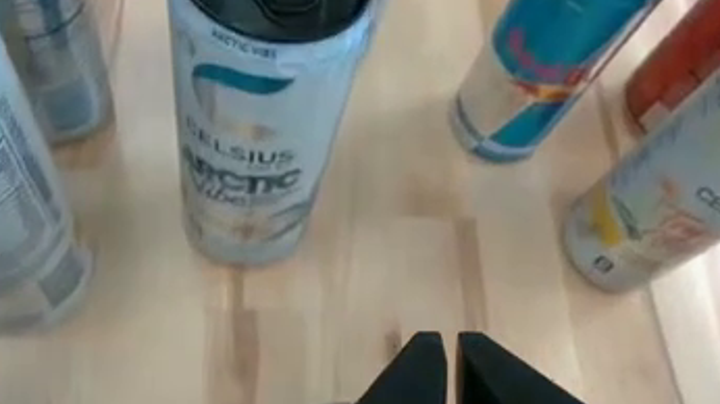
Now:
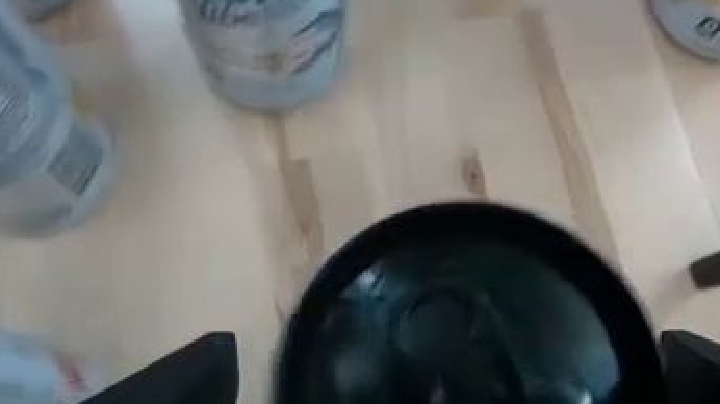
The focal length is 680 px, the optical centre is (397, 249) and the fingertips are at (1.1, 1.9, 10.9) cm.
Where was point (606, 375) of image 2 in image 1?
out of view
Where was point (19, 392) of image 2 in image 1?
out of view
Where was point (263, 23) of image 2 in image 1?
[247, 206]
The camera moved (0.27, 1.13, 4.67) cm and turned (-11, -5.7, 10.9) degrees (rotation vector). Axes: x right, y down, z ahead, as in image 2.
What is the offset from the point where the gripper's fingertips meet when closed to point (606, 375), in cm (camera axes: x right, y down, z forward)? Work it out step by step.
Match in image 1: out of view, so can't triangulate
Depth ≈ 9.7 cm
Right of the camera = (x - centre x) · depth / focal length = (606 - 397) · 9.7 / 680 = 3.0 cm
Down from the camera = (y - centre y) · depth / focal length = (375 - 249) · 9.7 / 680 = 1.8 cm
From the fingertips = (right, down, depth) - fingertips = (3.0, 1.8, 9.7) - (1.1, 1.9, 10.9) = (1.9, -0.1, -1.2) cm
Between the fingers? yes
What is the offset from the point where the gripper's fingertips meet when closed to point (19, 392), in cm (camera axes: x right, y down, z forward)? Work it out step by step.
Match in image 1: out of view, so can't triangulate
Depth ≈ 15.4 cm
Right of the camera = (x - centre x) · depth / focal length = (19 - 397) · 15.4 / 680 = -8.6 cm
Down from the camera = (y - centre y) · depth / focal length = (392 - 249) · 15.4 / 680 = 3.2 cm
From the fingertips = (right, down, depth) - fingertips = (-8.6, 3.2, 15.4) - (1.1, 1.9, 10.9) = (-9.7, 1.3, 4.5) cm
Between the fingers? no
